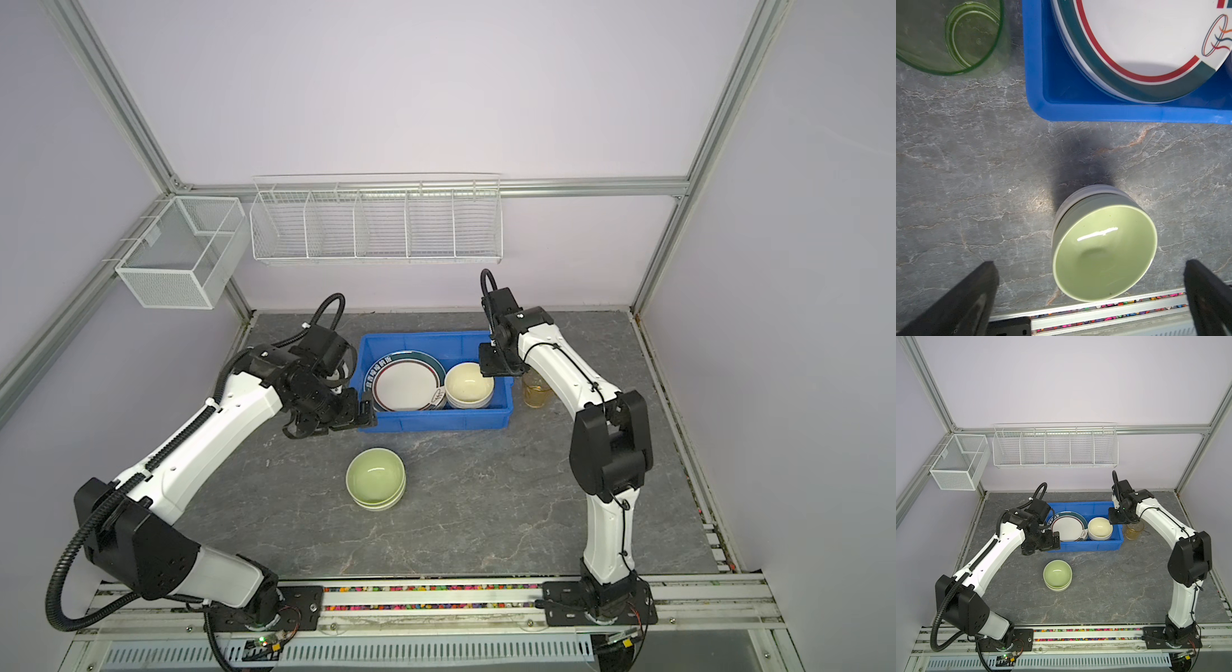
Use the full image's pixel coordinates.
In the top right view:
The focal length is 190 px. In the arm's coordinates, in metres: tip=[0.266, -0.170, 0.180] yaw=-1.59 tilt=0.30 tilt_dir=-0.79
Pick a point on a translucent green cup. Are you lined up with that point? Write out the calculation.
Translucent green cup: pixel (936, 35)
Where the gripper would land: (1058, 172)
Gap right in the image ~ -0.119 m
Gap up in the image ~ 0.145 m
Image right, in the arm's axes = (cos(yaw), sin(yaw)) = (cos(-1.59), sin(-1.59)) = (-0.019, -1.000)
Image up, in the arm's axes = (-sin(yaw), cos(yaw)) = (1.000, -0.019)
Move = gap right * image right + gap up * image up = -0.119 * (-0.019, -1.000) + 0.145 * (1.000, -0.019) = (0.147, 0.116) m
New position = tip + move = (0.266, -0.170) + (0.147, 0.116) = (0.413, -0.054) m
Distance to move = sqrt(0.147**2 + 0.116**2) = 0.187 m
Lined up (within 0.02 m)? 0.187 >= 0.02, so no
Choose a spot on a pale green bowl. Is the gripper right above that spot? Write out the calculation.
Pale green bowl: pixel (1102, 253)
Where the gripper would land: (1058, 172)
Gap right in the image ~ 0.051 m
Gap up in the image ~ -0.095 m
Image right, in the arm's axes = (cos(yaw), sin(yaw)) = (cos(-1.59), sin(-1.59)) = (-0.019, -1.000)
Image up, in the arm's axes = (-sin(yaw), cos(yaw)) = (1.000, -0.019)
Move = gap right * image right + gap up * image up = 0.051 * (-0.019, -1.000) + (-0.095) * (1.000, -0.019) = (-0.096, -0.049) m
New position = tip + move = (0.266, -0.170) + (-0.096, -0.049) = (0.170, -0.219) m
Distance to move = sqrt((-0.096)**2 + (-0.049)**2) = 0.108 m
Lined up (within 0.02 m)? 0.108 >= 0.02, so no
